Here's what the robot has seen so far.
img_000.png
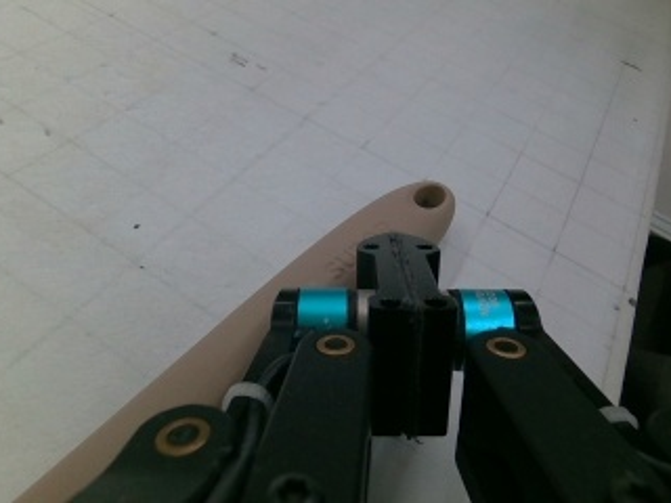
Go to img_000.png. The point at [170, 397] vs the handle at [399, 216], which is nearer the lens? point at [170, 397]
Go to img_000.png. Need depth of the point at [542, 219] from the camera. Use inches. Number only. 6.0
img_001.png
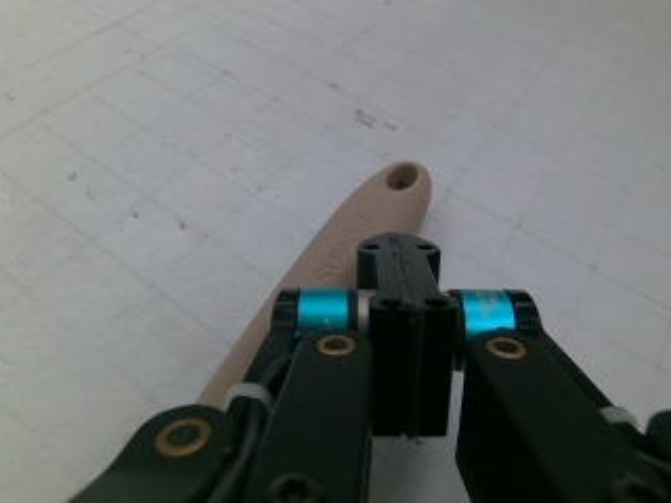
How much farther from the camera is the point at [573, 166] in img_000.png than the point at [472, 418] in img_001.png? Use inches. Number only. 4.1
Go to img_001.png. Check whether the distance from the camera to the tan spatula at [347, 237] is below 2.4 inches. no
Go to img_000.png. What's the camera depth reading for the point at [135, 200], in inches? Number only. 5.2
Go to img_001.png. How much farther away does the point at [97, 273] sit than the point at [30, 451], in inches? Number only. 1.0
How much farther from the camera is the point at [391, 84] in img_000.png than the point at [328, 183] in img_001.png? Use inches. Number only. 1.7
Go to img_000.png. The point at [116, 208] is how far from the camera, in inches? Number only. 5.1
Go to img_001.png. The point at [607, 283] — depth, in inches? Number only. 5.1
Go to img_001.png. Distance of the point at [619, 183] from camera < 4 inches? no
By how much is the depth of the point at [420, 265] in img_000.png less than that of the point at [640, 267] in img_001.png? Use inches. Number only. 1.7
